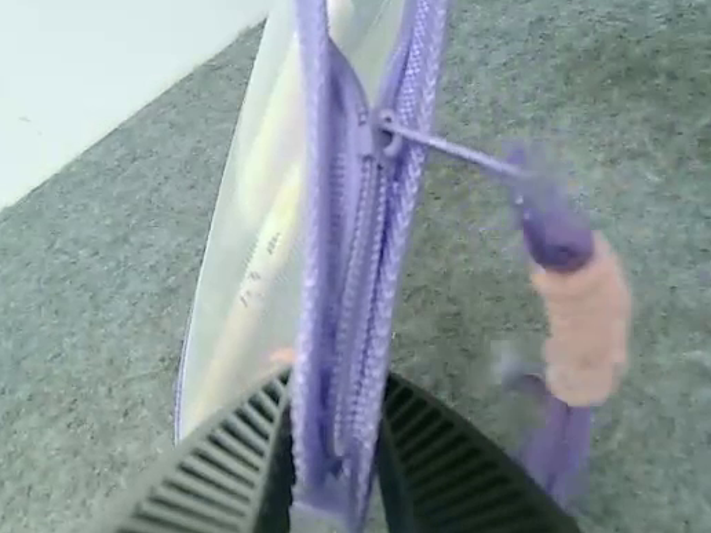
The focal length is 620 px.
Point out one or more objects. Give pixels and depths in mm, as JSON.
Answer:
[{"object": "zipper slider", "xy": [379, 137], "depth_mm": 103}]

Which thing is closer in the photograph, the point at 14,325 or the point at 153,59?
the point at 14,325

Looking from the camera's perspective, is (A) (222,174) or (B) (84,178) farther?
(B) (84,178)

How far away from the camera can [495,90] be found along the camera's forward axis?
336 mm

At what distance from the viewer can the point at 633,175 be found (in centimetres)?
27.3

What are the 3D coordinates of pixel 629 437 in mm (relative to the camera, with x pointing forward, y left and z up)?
(212, -94, -59)

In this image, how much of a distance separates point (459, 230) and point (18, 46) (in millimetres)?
310

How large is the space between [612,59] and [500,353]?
6.87 inches

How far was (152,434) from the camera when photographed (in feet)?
0.92

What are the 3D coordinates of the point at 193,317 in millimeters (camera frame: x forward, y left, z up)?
(314, 81, -26)

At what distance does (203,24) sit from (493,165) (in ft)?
0.89

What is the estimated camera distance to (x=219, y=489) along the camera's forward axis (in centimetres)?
9.1

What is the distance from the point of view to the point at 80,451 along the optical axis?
28.8 centimetres

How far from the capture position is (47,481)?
28.5cm

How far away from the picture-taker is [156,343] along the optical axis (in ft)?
1.02

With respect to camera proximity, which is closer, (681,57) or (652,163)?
(652,163)

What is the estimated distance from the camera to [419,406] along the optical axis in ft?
0.36

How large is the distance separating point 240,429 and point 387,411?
0.03 meters
